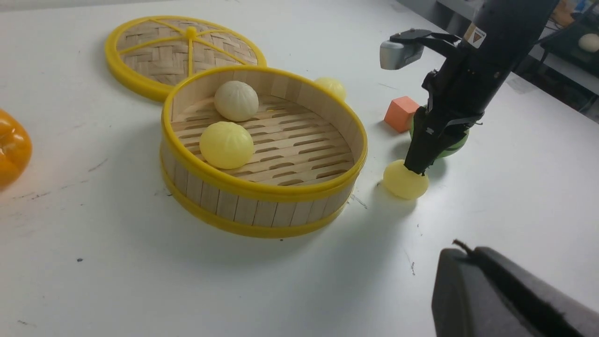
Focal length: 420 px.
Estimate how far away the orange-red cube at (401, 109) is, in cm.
64.2
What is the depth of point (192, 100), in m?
0.499
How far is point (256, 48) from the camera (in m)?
0.678
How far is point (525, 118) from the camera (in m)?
0.793
